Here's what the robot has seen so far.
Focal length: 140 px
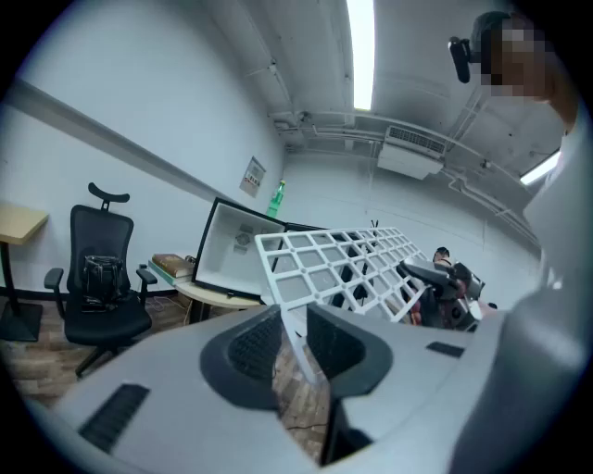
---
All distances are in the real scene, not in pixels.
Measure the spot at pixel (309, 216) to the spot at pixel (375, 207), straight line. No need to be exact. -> 111 centimeters
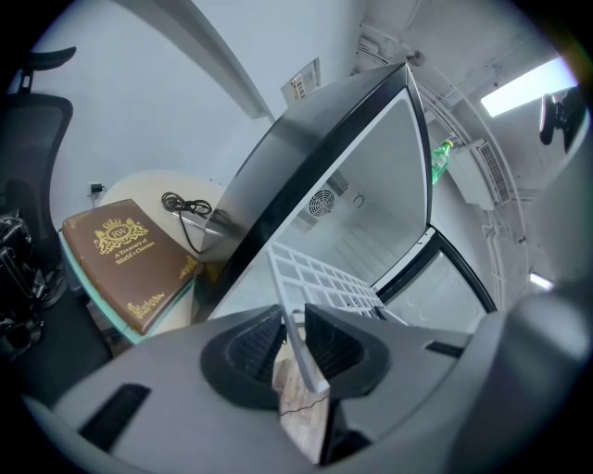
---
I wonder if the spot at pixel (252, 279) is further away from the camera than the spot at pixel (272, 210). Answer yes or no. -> Yes
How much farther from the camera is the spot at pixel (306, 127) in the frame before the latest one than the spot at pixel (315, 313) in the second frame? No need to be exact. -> 191 centimeters
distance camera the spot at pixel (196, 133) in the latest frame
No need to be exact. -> 78 centimeters
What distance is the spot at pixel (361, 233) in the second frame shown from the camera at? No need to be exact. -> 44 centimeters
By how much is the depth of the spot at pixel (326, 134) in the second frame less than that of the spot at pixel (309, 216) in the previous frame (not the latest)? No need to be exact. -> 227 centimeters
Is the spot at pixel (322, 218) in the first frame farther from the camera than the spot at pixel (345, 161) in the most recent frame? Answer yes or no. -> Yes
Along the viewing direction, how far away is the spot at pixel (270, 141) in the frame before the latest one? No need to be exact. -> 210 centimeters
